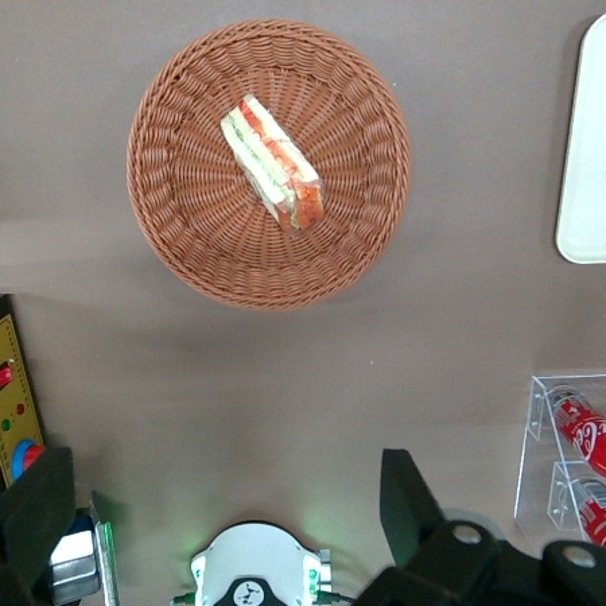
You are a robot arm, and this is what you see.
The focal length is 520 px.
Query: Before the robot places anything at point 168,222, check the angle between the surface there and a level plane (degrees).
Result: ~56 deg
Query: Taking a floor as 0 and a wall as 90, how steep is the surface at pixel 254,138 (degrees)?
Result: ~52 deg
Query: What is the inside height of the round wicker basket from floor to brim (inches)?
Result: ~1.9 in
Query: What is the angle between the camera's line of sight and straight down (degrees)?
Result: ~19 deg
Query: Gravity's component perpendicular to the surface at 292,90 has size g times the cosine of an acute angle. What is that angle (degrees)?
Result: ~5 deg
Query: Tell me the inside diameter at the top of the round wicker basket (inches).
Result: ~10.8 in
